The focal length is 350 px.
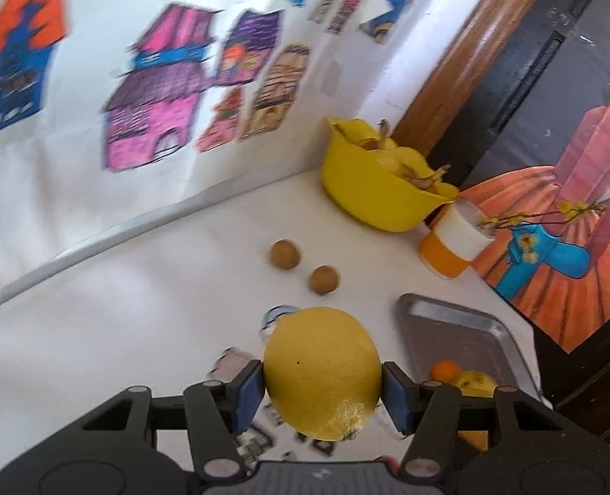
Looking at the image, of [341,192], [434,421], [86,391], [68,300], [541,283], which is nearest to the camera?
[434,421]

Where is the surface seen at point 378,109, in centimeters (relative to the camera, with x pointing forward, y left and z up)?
(55.6, -12.4, 24.5)

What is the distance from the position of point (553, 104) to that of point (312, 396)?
0.807 metres

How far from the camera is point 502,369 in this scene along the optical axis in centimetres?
34.9

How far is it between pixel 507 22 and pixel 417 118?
249mm

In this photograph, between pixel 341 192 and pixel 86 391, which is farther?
pixel 341 192

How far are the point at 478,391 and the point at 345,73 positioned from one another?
394 mm

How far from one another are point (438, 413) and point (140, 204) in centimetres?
22.4

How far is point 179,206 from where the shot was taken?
0.283 m

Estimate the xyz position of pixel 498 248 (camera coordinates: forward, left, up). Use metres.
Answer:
(0.747, -0.473, 0.009)

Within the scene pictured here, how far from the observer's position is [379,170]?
0.388 metres

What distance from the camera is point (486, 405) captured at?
3.17 inches

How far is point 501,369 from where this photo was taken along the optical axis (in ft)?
1.143

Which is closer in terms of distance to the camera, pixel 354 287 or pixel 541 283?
pixel 354 287

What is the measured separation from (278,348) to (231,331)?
114mm

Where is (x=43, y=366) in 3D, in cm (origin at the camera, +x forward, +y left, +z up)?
(13.8, 14.5, -5.9)

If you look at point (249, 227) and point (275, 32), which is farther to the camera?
point (249, 227)

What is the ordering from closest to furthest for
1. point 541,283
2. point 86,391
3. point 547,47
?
point 86,391 < point 547,47 < point 541,283

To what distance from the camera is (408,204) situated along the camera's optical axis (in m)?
0.414

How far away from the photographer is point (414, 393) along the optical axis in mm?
98

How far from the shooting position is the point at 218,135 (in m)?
0.255

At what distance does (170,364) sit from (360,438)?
0.139 m

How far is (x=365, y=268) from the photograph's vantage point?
15.23 inches
